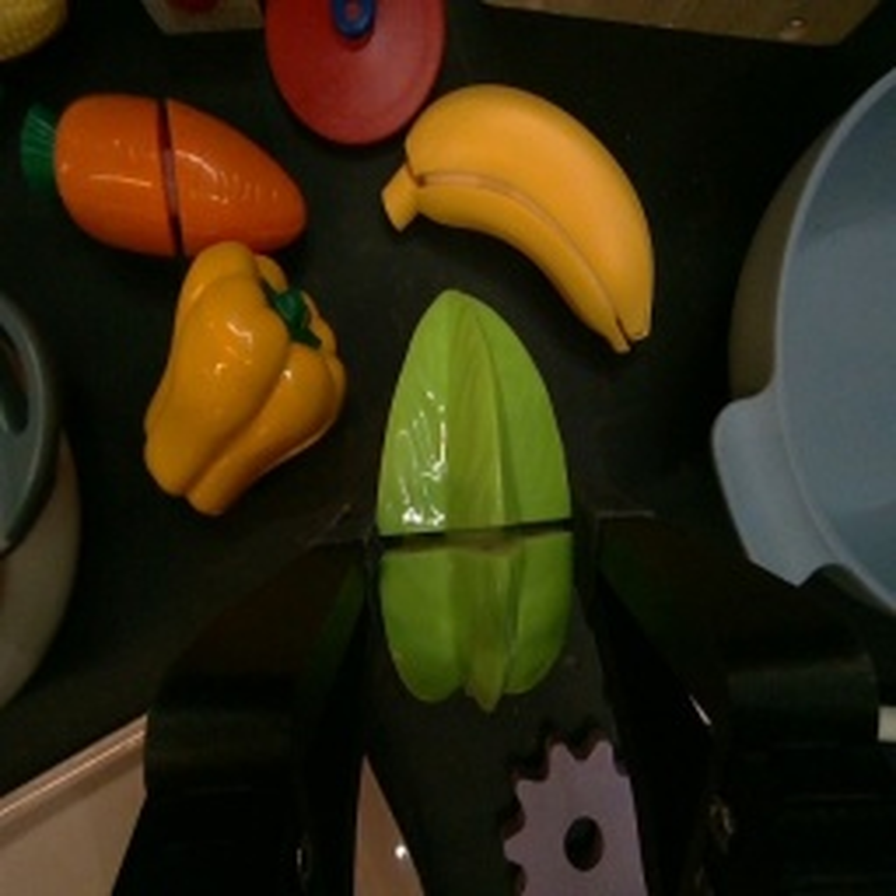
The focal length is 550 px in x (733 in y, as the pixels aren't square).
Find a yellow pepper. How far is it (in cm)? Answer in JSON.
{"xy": [239, 369], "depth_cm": 14.4}
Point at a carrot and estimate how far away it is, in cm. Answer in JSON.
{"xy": [155, 169], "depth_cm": 16.0}
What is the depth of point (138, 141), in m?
0.16
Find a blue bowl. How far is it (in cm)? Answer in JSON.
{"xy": [824, 351], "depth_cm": 19.5}
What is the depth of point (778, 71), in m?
0.20
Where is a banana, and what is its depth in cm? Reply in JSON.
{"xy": [544, 194], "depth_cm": 16.9}
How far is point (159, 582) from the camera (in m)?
0.18
